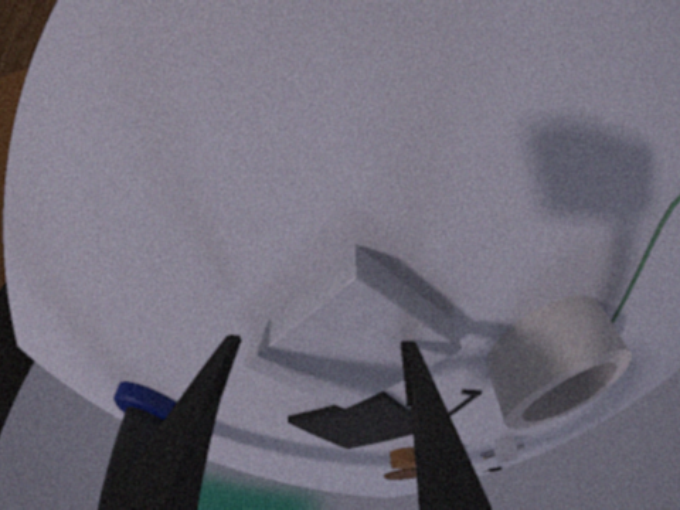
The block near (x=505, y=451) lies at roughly 307mm from the camera.
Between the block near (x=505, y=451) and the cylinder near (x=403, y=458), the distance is 152mm.
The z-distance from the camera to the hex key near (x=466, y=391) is 214mm.
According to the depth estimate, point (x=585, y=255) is 133mm from the camera.
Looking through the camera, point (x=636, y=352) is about 214mm away.
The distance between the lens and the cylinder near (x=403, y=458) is 299mm.
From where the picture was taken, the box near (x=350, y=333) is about 136mm away.
